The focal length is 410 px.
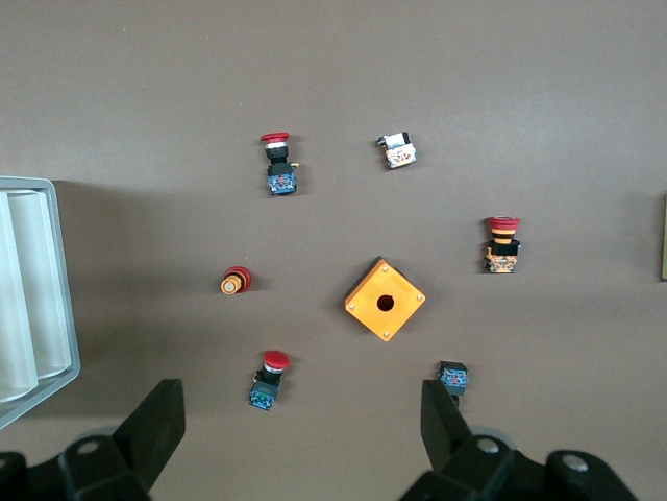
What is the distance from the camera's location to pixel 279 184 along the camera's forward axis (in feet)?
1.720

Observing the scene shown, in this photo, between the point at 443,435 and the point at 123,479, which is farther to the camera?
the point at 443,435

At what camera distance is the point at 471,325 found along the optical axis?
58.2 centimetres

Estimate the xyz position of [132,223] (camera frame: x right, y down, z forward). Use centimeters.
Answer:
(-28.4, -4.3, 56.1)

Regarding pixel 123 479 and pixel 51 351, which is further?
pixel 51 351

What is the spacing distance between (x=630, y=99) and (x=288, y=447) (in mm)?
686

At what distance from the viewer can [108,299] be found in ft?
1.898

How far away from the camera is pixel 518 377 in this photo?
23.40 inches

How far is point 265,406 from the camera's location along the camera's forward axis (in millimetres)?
575

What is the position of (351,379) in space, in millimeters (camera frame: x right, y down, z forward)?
(22, 183, 596)

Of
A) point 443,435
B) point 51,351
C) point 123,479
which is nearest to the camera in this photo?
point 123,479

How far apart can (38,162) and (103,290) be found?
19.5 cm

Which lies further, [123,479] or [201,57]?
[201,57]

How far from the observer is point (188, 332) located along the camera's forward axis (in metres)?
0.586

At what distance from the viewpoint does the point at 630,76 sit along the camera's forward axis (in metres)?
0.528

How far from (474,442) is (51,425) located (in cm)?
71.9

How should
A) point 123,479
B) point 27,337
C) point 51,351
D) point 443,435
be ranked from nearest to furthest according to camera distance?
point 123,479, point 443,435, point 27,337, point 51,351

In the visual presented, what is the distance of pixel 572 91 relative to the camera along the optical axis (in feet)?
1.742

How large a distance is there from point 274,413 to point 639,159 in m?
0.628

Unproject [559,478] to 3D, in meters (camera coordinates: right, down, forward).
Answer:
(0.052, 0.052, 0.093)

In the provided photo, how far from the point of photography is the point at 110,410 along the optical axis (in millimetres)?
606

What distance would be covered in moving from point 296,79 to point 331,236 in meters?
0.212

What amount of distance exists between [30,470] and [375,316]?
1.417 ft
